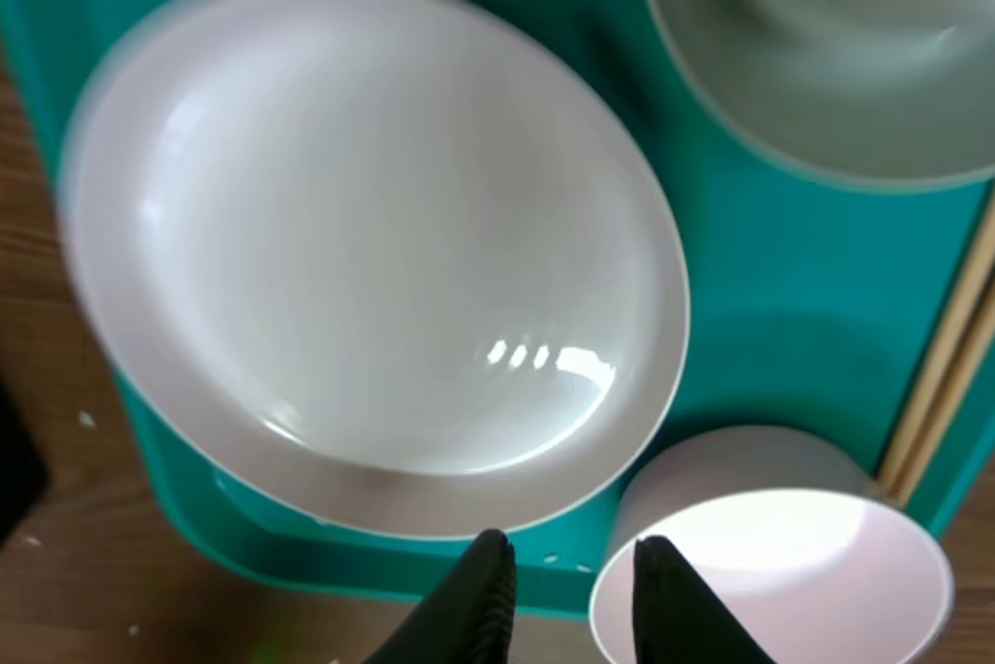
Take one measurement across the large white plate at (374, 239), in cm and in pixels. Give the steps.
True size: about 18.0 cm
Edges: (71, 268), (683, 268)
Apparent size = 683 - 71 = 612 px
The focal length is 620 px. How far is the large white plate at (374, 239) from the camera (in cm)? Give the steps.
Distance = focal length * true size / apparent size = 620 * 18.0 / 612 = 18.2 cm
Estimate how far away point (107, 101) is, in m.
0.155
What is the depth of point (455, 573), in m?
0.078
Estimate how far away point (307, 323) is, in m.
0.203
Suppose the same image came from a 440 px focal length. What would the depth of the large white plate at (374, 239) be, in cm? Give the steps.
Distance = focal length * true size / apparent size = 440 * 18.0 / 612 = 12.9 cm
